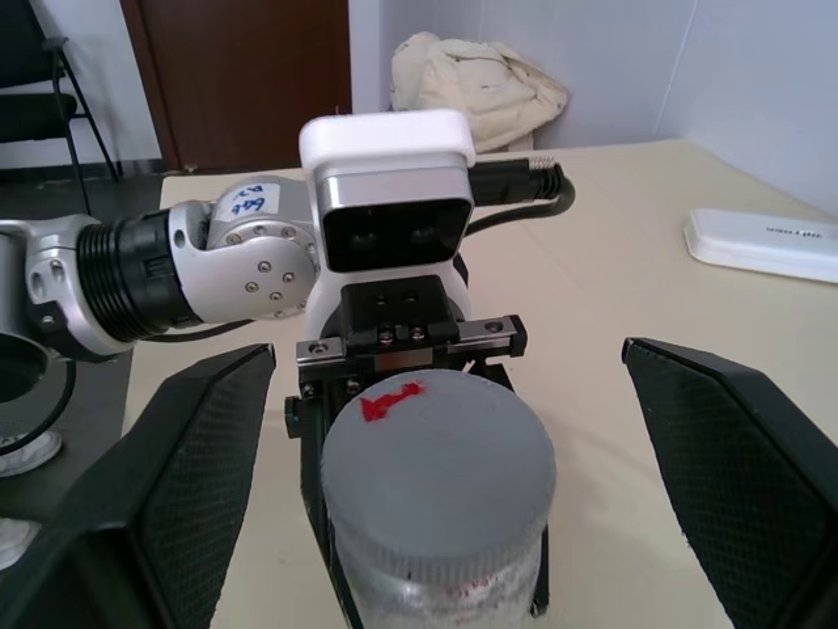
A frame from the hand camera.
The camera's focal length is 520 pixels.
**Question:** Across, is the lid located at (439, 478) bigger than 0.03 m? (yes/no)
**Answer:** Yes

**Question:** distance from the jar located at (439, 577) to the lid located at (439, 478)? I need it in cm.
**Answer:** About 1.7 cm

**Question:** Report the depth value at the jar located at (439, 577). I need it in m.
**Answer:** About 0.089 m

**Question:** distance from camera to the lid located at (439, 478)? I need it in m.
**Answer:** About 0.098 m

